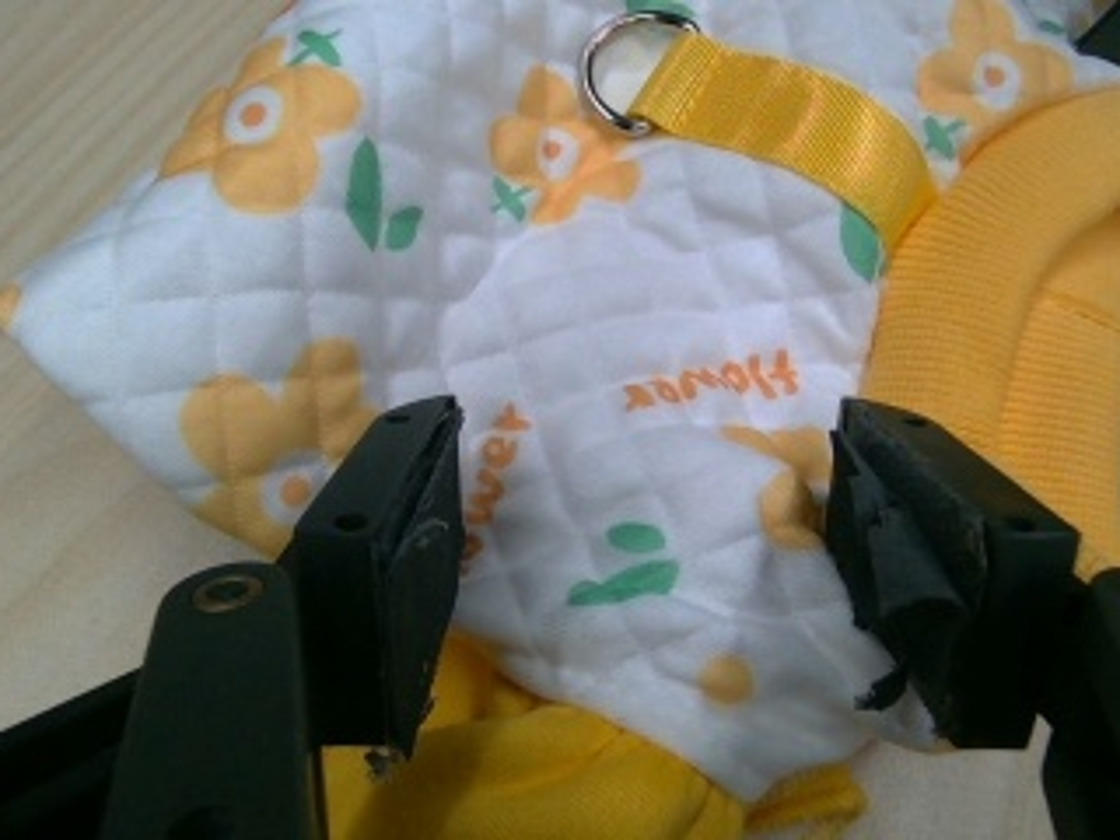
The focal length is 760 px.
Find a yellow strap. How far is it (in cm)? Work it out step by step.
Pixel: (747, 103)
Opposite edges: (662, 61), (934, 198)
Span in pixels = √((934 − 662)² + (198 − 61)²) = 305 px
True span ≈ 4.6 cm
Depth = focal length × true span ÷ span in pixels = 760 × 4.6 ÷ 305 = 11.5 cm
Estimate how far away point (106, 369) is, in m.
0.088
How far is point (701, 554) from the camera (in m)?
0.090
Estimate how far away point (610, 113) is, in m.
0.117
